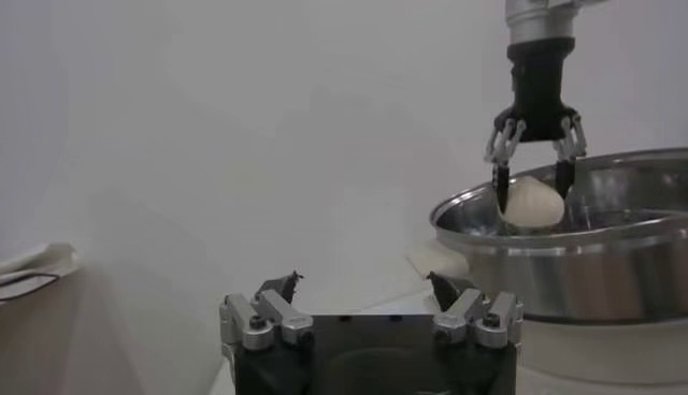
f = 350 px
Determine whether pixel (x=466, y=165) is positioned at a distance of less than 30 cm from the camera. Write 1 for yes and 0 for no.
0
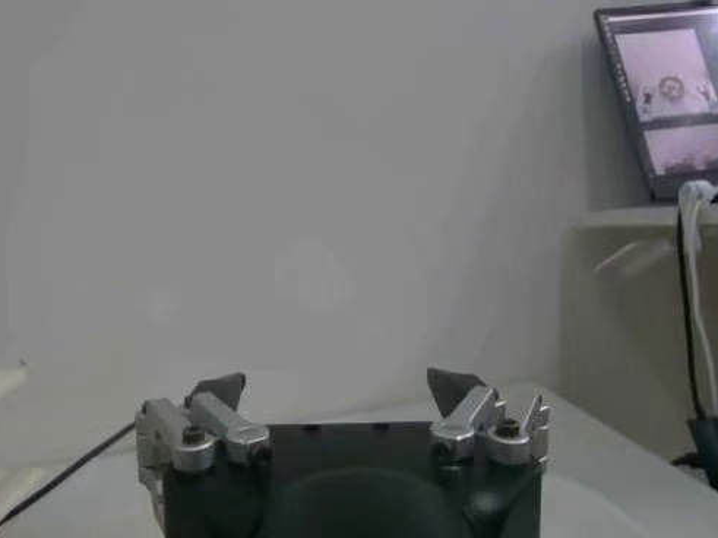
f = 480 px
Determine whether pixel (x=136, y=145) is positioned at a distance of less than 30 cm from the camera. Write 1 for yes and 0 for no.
0
